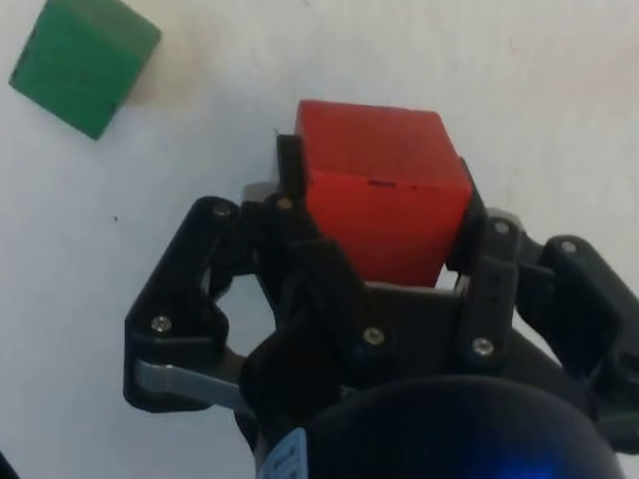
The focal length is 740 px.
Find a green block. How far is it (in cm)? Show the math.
Location: (89, 48)
Edge pixels: (49, 109), (116, 0)
Size in the image = √((116 - 49)² + (109 - 0)²) = 128 px
Real size ≈ 6.4 cm
Depth = focal length × real size / size in the image = 740 × 6.4 / 128 = 37.0 cm
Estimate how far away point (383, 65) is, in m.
0.382
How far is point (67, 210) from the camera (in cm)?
45.0
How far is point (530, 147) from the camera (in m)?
0.398
